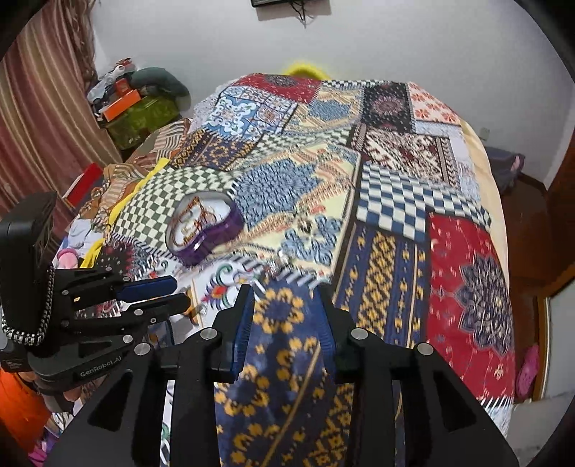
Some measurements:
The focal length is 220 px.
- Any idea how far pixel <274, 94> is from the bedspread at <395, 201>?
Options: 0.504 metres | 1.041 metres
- 0.504 metres
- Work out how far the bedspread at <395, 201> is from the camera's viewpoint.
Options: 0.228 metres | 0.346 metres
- 0.228 metres
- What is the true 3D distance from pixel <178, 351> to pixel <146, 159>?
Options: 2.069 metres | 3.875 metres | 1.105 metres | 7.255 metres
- 1.105 metres
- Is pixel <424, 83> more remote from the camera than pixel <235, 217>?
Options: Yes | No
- Yes
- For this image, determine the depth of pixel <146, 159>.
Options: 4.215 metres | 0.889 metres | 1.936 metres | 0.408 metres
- 0.889 metres
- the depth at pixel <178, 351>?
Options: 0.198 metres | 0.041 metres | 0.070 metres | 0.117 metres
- 0.070 metres
